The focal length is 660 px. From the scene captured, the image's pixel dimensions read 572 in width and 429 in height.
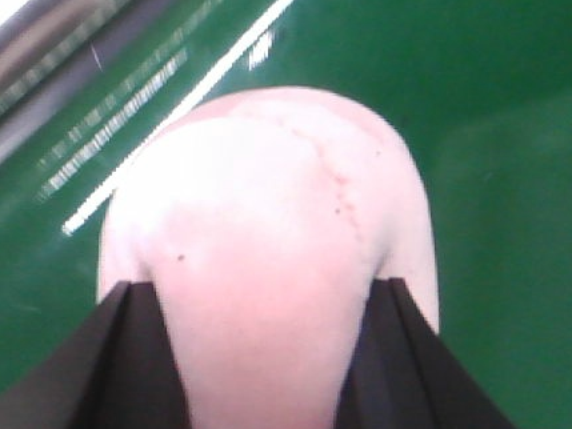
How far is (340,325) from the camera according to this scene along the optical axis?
100 mm

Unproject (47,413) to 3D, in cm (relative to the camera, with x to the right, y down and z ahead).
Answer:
(-2.7, 2.3, 7.7)

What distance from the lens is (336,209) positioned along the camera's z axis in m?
0.104

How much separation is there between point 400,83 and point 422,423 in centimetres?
17.0

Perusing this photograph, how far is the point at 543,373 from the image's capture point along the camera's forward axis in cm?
23.1

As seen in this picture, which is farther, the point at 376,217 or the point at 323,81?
the point at 323,81

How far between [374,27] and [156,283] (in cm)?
17.8

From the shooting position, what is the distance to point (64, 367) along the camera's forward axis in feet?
0.282

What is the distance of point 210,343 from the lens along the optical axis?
0.099 m

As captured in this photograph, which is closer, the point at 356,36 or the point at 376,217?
the point at 376,217

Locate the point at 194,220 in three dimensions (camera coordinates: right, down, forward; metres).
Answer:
(-0.014, 0.001, 0.102)

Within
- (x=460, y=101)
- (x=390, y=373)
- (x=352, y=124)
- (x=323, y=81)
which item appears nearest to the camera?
(x=390, y=373)

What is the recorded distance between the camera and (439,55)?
235 millimetres

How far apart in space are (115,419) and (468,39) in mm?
196

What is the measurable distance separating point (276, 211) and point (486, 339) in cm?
15.3

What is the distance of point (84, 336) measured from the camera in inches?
3.68

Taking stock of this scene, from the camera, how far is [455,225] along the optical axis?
0.764ft

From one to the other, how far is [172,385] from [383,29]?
7.45 inches

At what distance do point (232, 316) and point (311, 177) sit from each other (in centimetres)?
2.5

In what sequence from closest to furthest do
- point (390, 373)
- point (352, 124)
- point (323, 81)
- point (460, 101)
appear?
point (390, 373) < point (352, 124) < point (460, 101) < point (323, 81)

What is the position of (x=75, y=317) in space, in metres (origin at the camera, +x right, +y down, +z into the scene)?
(-0.071, 0.035, 0.224)

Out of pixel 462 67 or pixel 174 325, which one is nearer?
pixel 174 325

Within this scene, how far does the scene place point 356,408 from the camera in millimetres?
89
